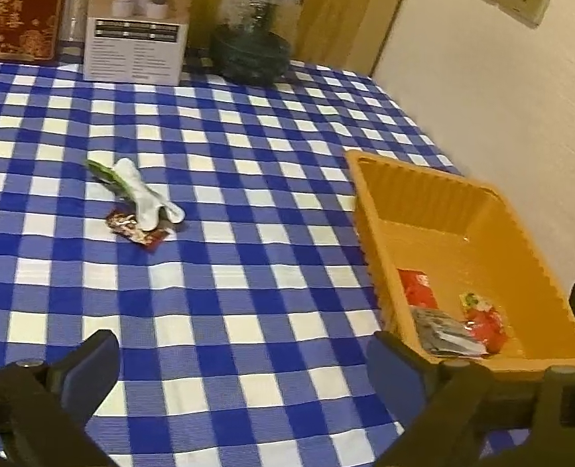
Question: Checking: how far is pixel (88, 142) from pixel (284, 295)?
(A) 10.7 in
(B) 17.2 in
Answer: (A) 10.7 in

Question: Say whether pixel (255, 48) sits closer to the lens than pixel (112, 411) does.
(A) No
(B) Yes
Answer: (A) No

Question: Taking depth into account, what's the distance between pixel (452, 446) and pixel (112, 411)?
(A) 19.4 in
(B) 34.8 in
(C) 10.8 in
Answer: (C) 10.8 in

